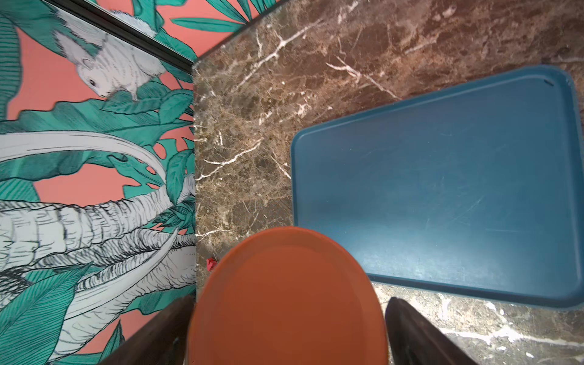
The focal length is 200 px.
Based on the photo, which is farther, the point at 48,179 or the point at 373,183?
the point at 48,179

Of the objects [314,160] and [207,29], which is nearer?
[314,160]

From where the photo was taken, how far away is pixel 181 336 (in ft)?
0.270

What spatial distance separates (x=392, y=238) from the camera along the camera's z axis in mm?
332

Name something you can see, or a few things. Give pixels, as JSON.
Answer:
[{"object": "orange lid", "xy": [284, 278]}]

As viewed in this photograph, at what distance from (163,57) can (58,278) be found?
59.5 cm

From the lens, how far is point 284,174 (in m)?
0.456

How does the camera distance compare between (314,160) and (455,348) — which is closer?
(455,348)

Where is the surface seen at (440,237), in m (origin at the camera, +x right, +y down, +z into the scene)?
(0.220, 0.067, 0.297)

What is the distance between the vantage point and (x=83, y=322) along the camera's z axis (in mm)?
446

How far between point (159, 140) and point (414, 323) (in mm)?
710

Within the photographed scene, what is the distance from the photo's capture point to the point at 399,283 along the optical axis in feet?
1.063

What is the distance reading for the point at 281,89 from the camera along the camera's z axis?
1.527 feet

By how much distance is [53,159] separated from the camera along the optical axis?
433mm

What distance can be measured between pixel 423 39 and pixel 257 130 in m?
0.353

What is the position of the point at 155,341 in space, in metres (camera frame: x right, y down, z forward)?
(-0.044, 0.047, 0.067)

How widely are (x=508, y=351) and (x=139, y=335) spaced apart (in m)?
0.409

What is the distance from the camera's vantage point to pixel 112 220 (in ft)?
1.649
